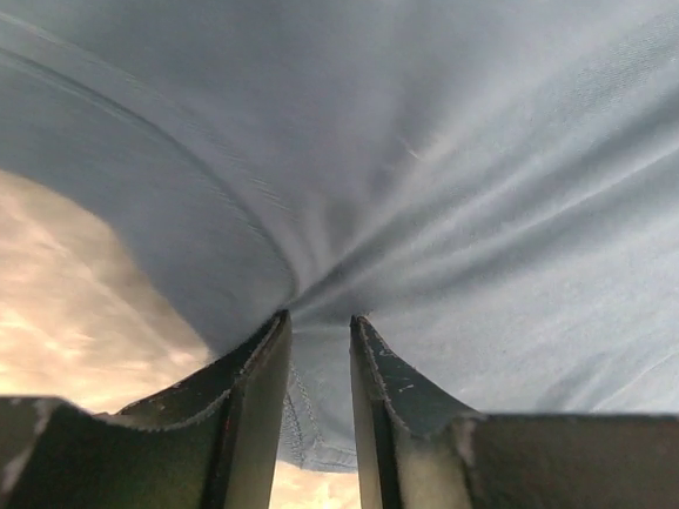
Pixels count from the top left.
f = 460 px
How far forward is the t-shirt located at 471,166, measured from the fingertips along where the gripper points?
Around 3.7 centimetres.
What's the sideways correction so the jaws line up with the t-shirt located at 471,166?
Right 4.8 centimetres.
